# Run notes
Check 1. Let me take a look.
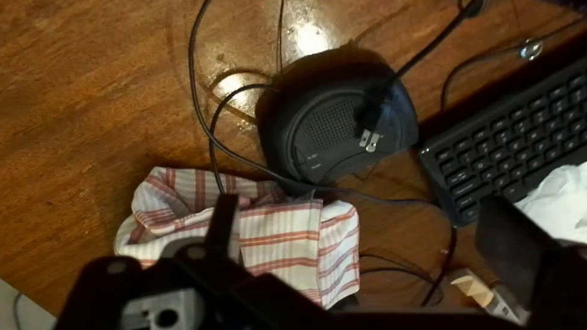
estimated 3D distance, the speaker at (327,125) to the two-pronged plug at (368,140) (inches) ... 1.4
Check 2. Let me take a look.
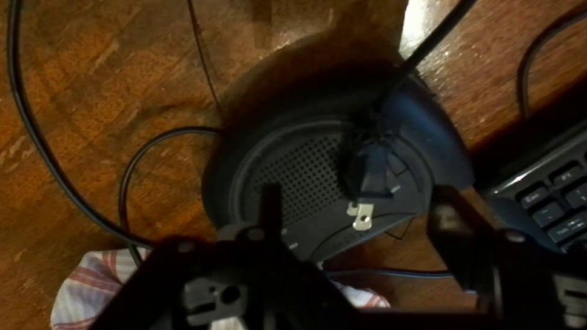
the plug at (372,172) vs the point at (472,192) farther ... point at (472,192)
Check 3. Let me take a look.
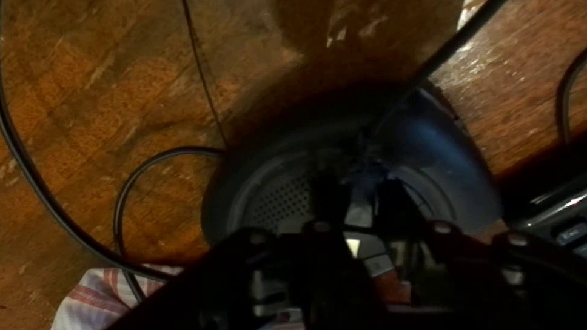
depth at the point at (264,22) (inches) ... 7.8
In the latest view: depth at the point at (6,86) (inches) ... 8.7
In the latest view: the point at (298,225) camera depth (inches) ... 7.7
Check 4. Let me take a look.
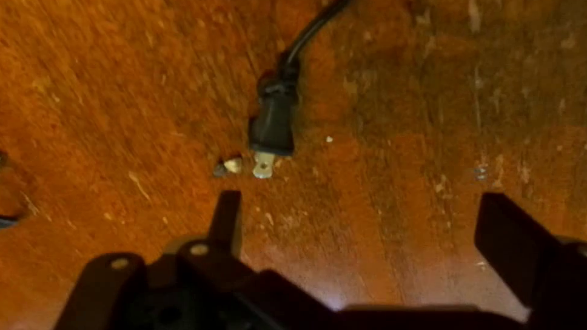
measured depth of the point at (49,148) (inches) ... 8.0
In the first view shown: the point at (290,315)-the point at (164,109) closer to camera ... point at (290,315)
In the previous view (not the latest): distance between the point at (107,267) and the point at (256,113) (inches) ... 6.2
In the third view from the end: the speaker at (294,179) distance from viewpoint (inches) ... 8.4
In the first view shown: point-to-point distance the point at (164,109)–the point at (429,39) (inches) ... 9.5
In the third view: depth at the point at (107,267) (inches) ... 11.5
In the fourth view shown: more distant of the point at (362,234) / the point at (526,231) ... point at (362,234)
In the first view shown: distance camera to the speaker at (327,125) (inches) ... 14.4
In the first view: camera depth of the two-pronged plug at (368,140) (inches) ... 14.1
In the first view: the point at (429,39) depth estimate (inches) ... 15.7
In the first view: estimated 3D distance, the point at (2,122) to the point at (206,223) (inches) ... 7.5
